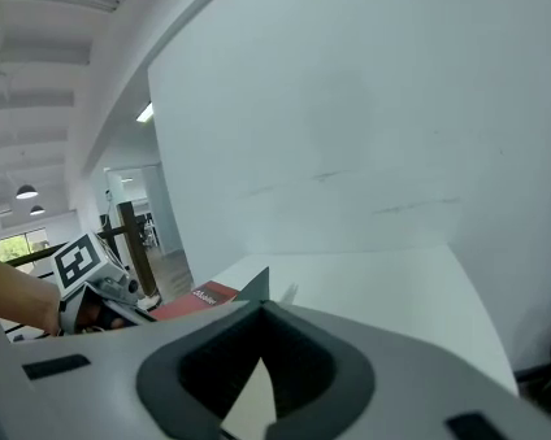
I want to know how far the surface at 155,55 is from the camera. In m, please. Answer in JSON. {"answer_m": 0.898}
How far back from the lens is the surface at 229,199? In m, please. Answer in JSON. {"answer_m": 0.894}
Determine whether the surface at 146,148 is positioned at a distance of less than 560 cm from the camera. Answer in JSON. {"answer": true}
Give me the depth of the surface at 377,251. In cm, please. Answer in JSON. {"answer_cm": 63.0}
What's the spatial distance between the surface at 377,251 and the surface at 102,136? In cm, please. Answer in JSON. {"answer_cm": 276.8}
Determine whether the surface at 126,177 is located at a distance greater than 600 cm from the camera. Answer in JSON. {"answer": false}
